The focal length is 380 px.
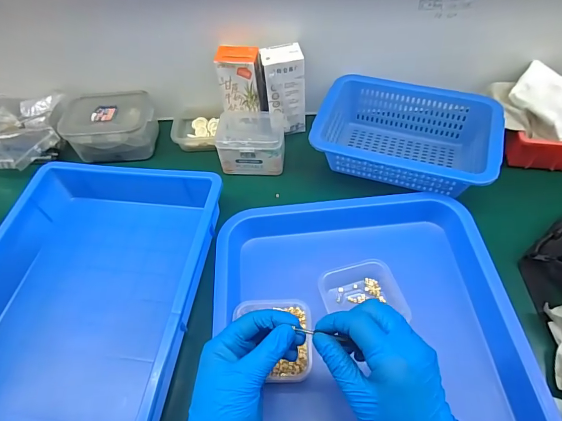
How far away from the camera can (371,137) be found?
577 millimetres

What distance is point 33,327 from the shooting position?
43.0cm

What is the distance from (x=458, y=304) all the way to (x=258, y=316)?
0.242 m

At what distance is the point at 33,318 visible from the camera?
0.437 metres

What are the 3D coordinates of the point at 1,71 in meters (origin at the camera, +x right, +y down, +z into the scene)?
(-0.448, -0.223, 0.610)

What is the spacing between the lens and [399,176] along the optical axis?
1.628 ft

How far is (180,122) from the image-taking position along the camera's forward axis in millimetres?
601

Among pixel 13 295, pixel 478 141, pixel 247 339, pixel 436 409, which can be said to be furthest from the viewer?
pixel 478 141

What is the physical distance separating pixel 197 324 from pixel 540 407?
0.338m

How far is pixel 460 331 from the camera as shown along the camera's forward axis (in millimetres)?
408

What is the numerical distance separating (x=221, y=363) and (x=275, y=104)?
37.3cm

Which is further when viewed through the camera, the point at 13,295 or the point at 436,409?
the point at 13,295

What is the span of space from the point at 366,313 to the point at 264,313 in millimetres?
82

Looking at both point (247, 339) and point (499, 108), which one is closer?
point (247, 339)

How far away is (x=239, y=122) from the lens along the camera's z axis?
58.0cm

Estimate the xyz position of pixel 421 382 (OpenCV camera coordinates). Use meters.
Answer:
(0.095, 0.117, 0.257)

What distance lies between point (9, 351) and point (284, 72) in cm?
46.1

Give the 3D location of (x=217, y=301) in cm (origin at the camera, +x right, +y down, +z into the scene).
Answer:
(-6.8, 9.8, 40.9)

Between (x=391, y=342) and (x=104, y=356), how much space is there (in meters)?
0.312

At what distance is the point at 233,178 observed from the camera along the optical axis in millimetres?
612

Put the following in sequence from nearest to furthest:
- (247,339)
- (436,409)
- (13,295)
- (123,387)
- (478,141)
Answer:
(436,409) → (247,339) → (123,387) → (13,295) → (478,141)

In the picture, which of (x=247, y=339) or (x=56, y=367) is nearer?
(x=247, y=339)

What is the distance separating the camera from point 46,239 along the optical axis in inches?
19.48
